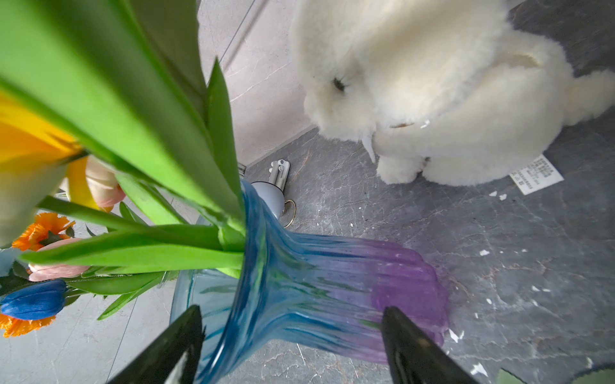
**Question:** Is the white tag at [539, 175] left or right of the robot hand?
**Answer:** right

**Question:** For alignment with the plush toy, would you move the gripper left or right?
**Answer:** right

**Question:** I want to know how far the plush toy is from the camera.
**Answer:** about 4.2 inches

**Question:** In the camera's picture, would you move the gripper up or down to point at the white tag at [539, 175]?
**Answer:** up

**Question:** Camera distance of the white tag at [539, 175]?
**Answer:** about 7.3 inches

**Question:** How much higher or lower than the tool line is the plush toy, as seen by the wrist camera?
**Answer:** up 3.2 inches

